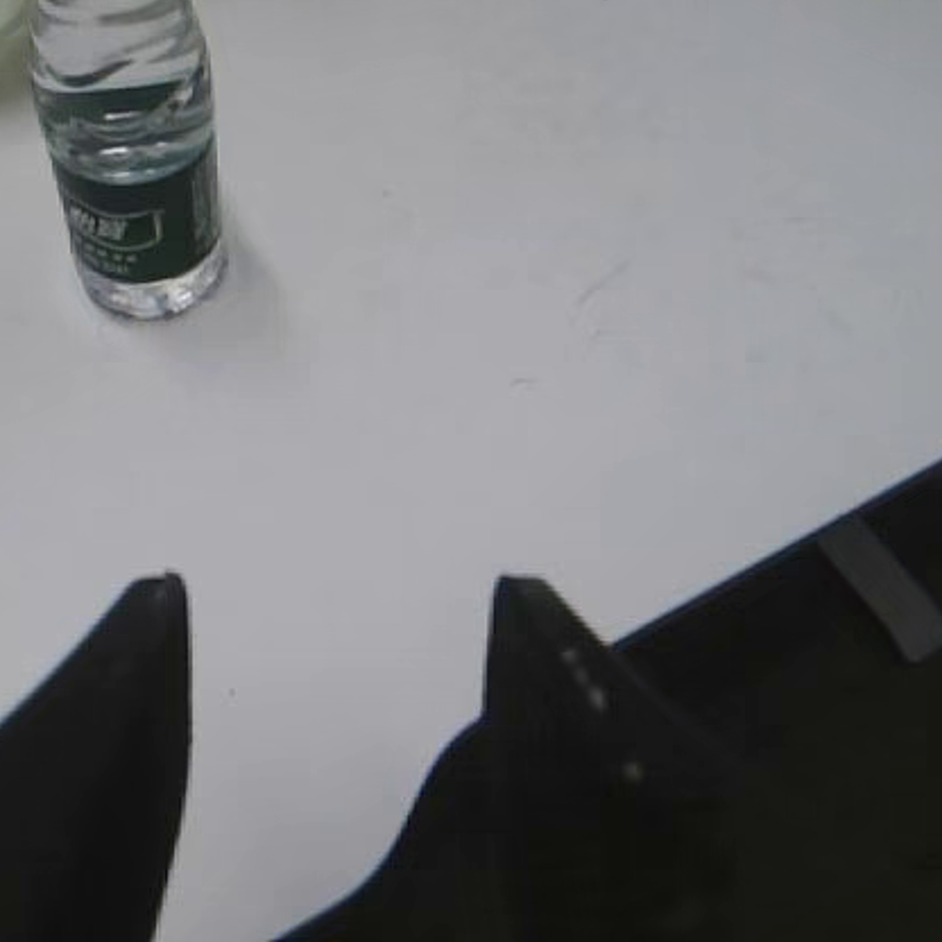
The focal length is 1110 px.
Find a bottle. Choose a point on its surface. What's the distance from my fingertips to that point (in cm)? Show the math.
Where the fingertips would meet: pixel (332, 648), depth ~ 12.0 cm
Bottle: pixel (121, 60), depth ~ 33.7 cm
Forward = object depth - fingertip depth = 33.7 - 12.0 = 21.7 cm
Right of the fingertips ~ -6.0 cm
Down from the fingertips ~ -12.1 cm
Distance = sqrt(forward**2 + right**2 + down**2) = sqrt(21.7**2 + (-6.0)**2 + (-12.1)**2) = 25.6 cm
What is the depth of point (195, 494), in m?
0.395
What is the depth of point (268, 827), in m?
0.331
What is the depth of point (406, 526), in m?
0.390
